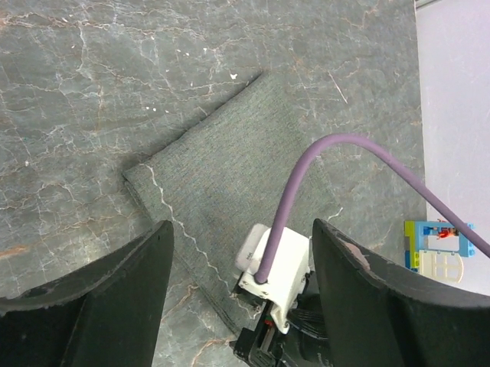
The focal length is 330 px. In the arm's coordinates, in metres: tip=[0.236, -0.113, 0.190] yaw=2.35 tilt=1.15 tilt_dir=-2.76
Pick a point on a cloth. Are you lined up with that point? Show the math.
Cloth: at (207, 185)
Where the gripper would land if lowered vertically: (102, 225)
Error right in the image ≈ 0.107 m
Error up in the image ≈ 0.042 m
Image right, in the arm's axes = (cos(yaw), sin(yaw)) = (cos(2.35), sin(2.35)) = (-0.703, 0.711)
Image up, in the arm's axes = (-sin(yaw), cos(yaw)) = (-0.711, -0.703)
Move = error right * image right + error up * image up = 0.107 * (-0.703, 0.711) + 0.042 * (-0.711, -0.703) = (-0.105, 0.047) m
New position = tip + move = (0.236, -0.113) + (-0.105, 0.047) = (0.131, -0.066) m
Distance to move = sqrt((-0.105)^2 + 0.047^2) = 0.115 m
Lined up (within 0.02 m)? 0.115 >= 0.02, so no
